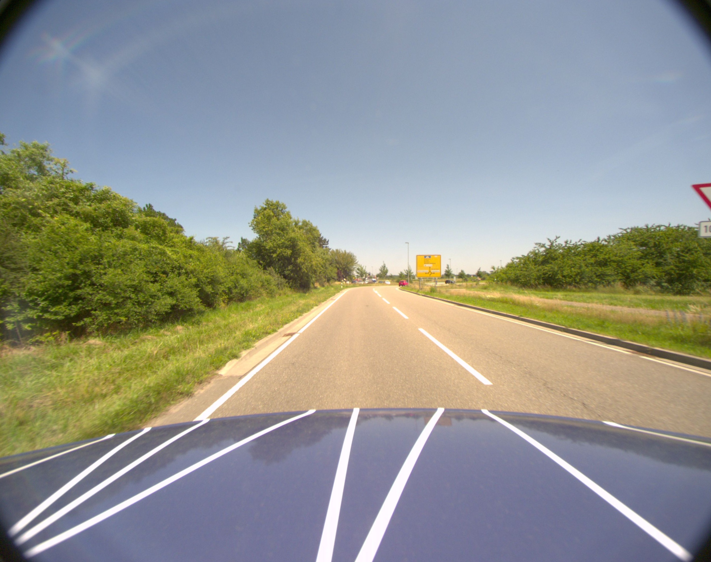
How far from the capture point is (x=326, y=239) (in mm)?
62449

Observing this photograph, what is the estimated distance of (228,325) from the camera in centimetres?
816

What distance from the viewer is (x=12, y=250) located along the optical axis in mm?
5676

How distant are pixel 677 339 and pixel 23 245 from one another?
52.9 ft

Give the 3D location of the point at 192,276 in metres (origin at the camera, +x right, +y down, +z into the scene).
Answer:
(-6.26, -0.27, 9.48)

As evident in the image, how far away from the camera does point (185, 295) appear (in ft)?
27.6

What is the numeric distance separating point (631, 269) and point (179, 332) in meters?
43.3

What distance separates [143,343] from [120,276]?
2163mm

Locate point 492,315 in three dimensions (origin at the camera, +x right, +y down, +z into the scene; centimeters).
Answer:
(603, 143, 1107)

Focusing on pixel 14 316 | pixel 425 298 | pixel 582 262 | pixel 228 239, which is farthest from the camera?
pixel 582 262

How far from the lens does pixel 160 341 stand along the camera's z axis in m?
6.91

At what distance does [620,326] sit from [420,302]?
11.1 meters

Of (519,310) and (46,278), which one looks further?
(519,310)

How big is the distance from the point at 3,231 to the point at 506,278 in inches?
1679

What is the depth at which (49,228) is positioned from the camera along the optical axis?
23.9 feet

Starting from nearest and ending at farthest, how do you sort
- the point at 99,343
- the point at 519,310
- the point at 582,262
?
the point at 99,343
the point at 519,310
the point at 582,262

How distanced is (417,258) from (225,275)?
25004 mm

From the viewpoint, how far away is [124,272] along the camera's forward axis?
6874 mm

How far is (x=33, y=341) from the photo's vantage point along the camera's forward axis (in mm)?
5544

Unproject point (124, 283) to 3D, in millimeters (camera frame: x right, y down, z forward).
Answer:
(-5766, -6, 6186)

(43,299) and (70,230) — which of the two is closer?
(43,299)

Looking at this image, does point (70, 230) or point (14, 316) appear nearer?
point (14, 316)

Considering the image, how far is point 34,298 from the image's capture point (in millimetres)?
5424
